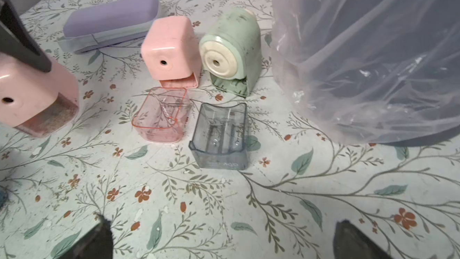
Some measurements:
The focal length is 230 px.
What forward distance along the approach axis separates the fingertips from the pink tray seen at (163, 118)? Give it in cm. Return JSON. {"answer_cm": 20.8}
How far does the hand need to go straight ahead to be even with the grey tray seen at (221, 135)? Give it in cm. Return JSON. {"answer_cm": 17.1}
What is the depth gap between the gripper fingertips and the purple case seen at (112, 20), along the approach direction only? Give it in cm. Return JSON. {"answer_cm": 36.5}
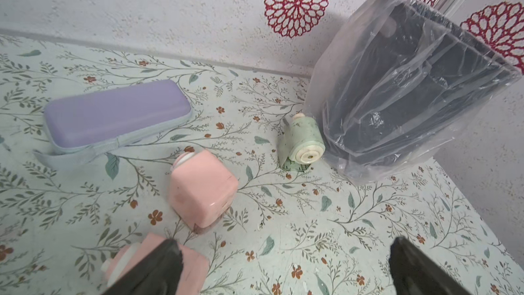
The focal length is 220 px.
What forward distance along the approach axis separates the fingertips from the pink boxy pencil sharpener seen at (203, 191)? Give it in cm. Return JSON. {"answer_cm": 12.1}
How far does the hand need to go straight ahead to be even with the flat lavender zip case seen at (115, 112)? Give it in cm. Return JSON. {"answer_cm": 20.6}
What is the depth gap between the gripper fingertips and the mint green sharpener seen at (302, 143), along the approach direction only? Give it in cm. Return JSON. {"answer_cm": 24.0}
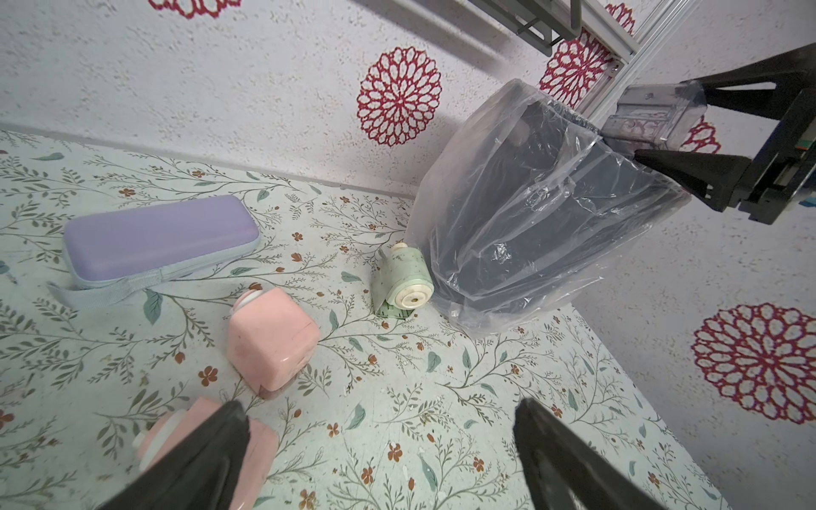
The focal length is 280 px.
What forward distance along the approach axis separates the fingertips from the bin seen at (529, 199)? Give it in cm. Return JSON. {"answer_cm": 23.7}
